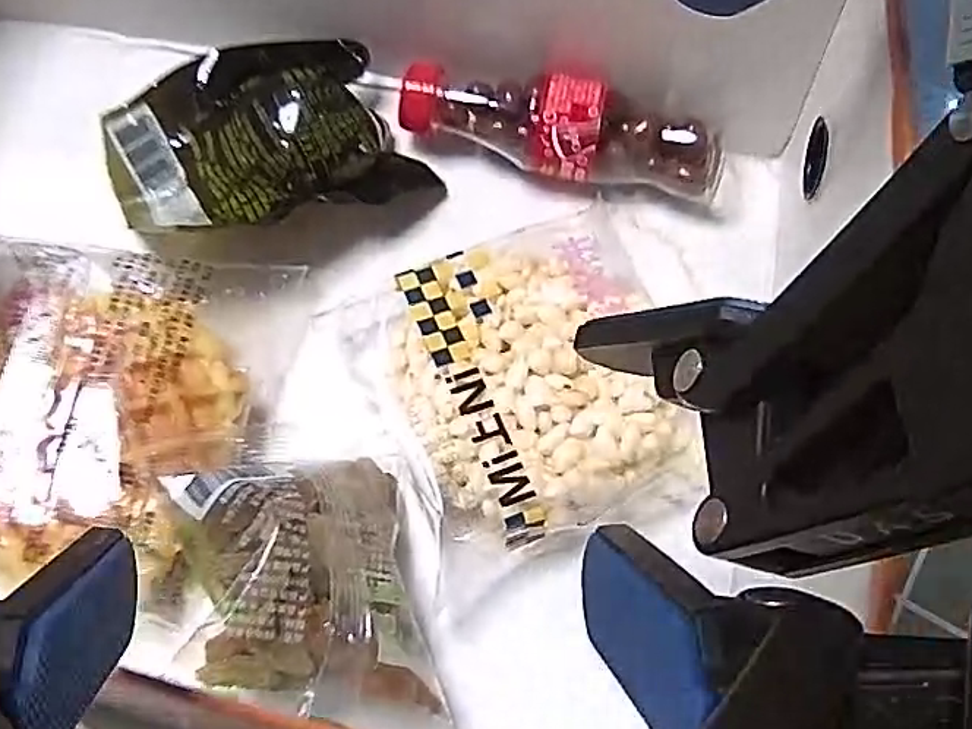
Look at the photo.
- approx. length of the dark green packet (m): 0.09
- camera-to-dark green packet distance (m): 0.32
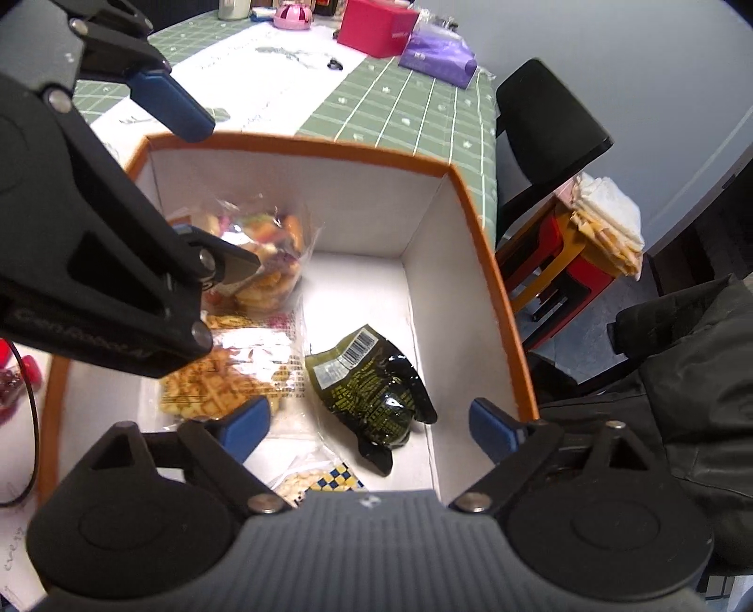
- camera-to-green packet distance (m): 0.24
